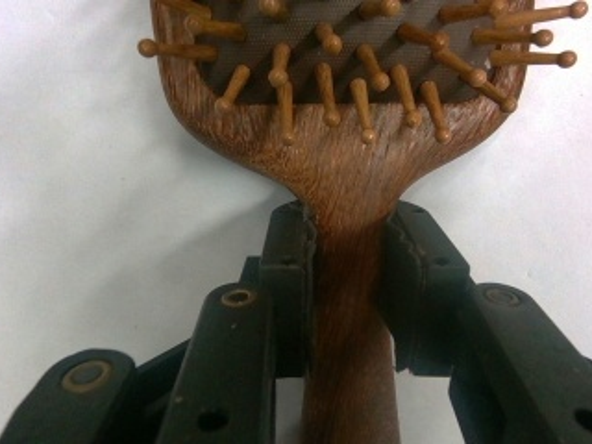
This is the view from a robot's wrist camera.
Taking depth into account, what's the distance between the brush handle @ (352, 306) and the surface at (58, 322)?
3.1 inches.
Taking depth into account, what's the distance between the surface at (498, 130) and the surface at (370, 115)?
1.8 inches.
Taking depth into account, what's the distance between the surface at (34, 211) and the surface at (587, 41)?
5.9 inches.
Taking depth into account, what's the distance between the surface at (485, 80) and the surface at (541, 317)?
1.7 inches.
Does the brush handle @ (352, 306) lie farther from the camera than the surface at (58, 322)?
Nope.
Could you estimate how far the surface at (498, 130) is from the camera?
4.1 inches.
